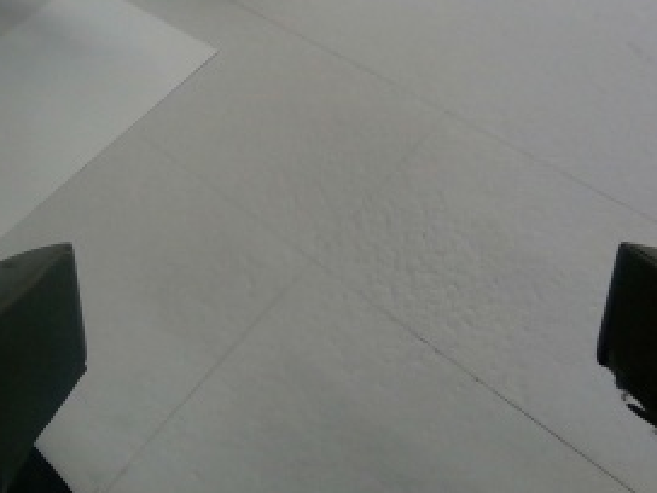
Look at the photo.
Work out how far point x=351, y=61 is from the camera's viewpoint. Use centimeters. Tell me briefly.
Estimated at 24.6 cm.
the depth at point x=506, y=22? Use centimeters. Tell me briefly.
It's about 25.7 cm away.
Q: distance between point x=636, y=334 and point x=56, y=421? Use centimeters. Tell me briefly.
I get 16.8 cm.
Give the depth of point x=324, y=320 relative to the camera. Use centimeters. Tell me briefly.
That's 18.6 cm.
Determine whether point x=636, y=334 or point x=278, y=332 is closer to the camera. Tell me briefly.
Going with point x=636, y=334.
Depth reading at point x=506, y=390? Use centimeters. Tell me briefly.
Approximately 17.5 cm.
